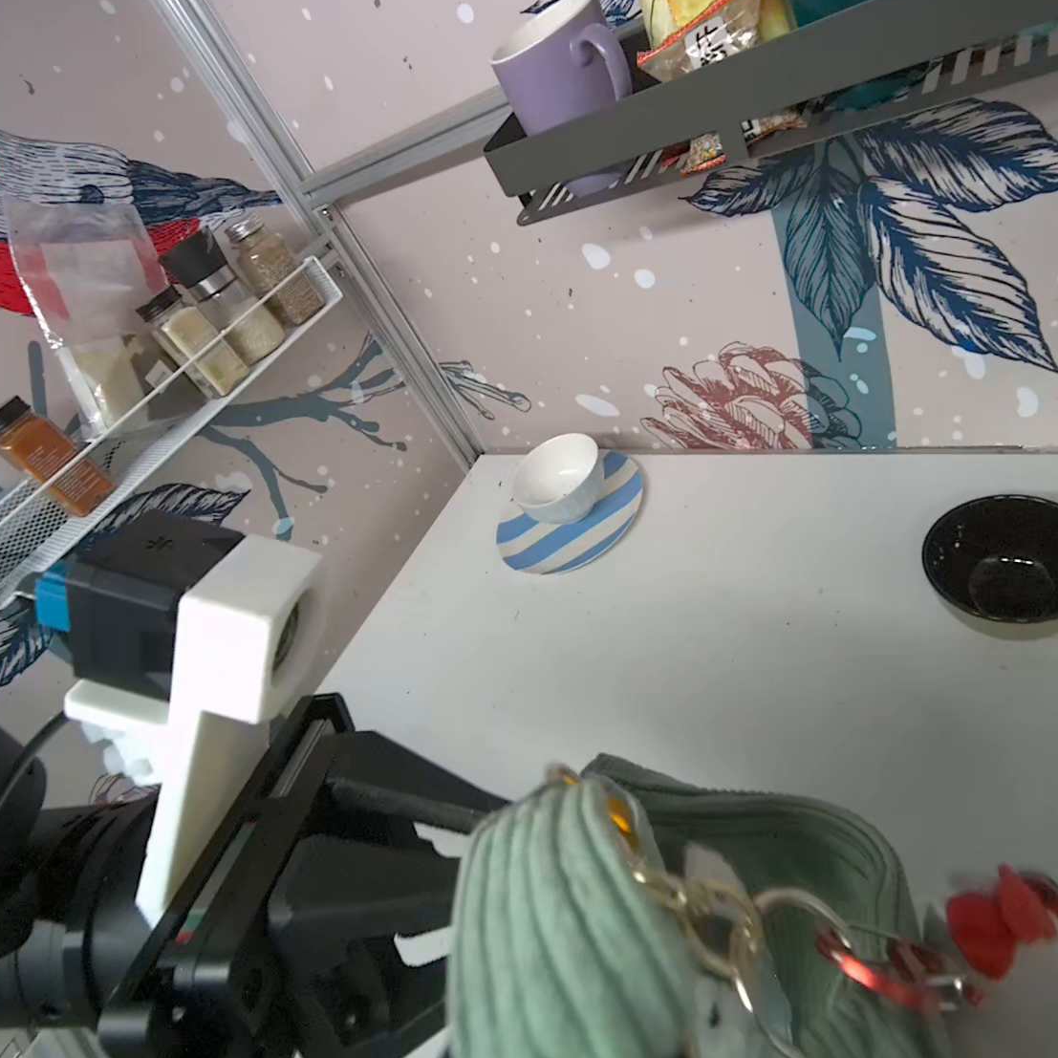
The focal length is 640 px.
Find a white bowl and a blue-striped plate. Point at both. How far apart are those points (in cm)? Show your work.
White bowl: pixel (557, 484), depth ≈ 81.6 cm
Blue-striped plate: pixel (545, 547), depth ≈ 79.0 cm
Offset in the image plane ≈ 7.4 cm
Depth offset = 81.6 - 79.0 = 2.6 cm
Distance = √(offset in the image plane² + depth offset²) = √(7.4² + 2.6²) = 7.8 cm
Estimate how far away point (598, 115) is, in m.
0.427
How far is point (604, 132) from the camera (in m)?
0.435
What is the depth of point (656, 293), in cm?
72.9
